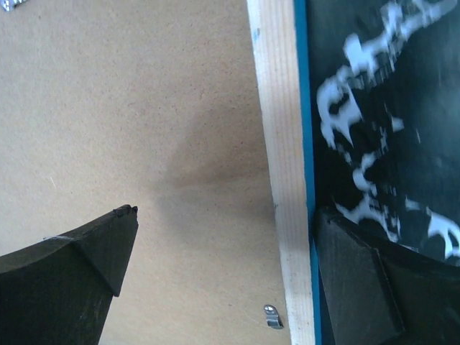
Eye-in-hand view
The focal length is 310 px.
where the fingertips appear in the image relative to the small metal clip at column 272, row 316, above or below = above
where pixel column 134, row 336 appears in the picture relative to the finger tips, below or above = below
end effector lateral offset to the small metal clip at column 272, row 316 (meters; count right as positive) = 0.028
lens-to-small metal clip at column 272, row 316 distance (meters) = 0.189
